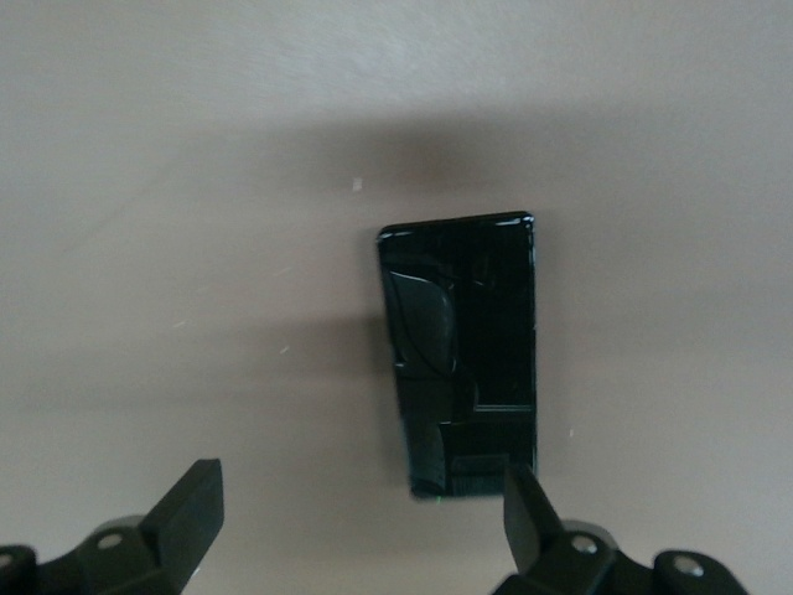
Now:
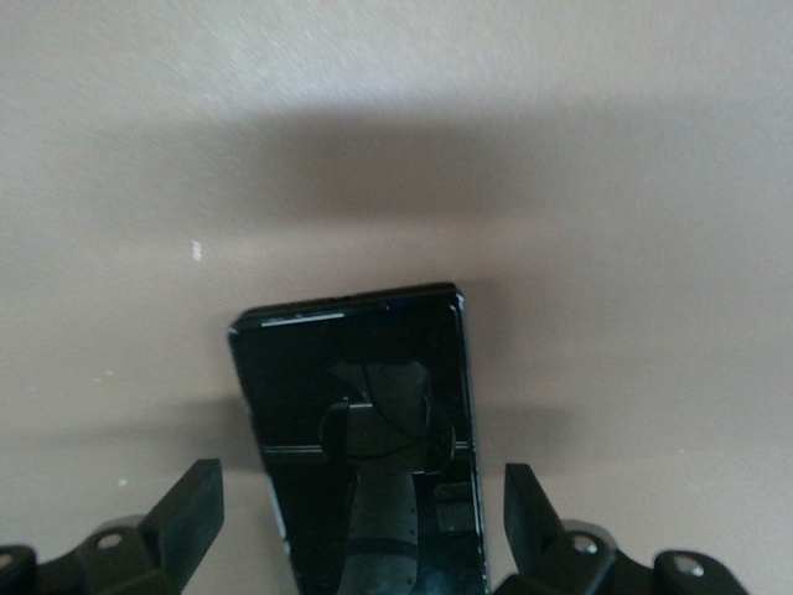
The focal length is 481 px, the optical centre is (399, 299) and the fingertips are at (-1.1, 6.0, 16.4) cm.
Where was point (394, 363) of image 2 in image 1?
[480, 281]
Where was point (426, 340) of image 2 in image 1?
[503, 260]
